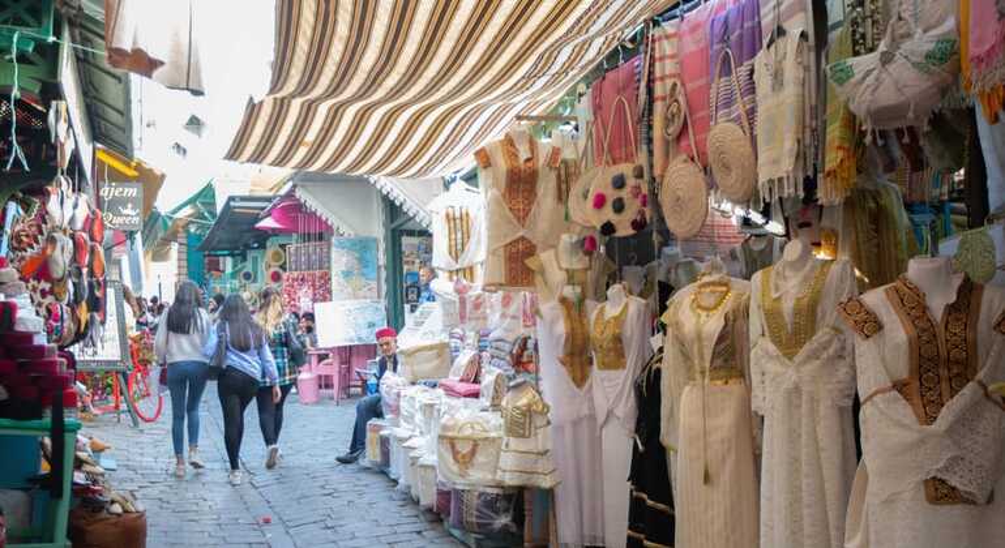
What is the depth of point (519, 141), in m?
5.648
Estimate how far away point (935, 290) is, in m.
2.801
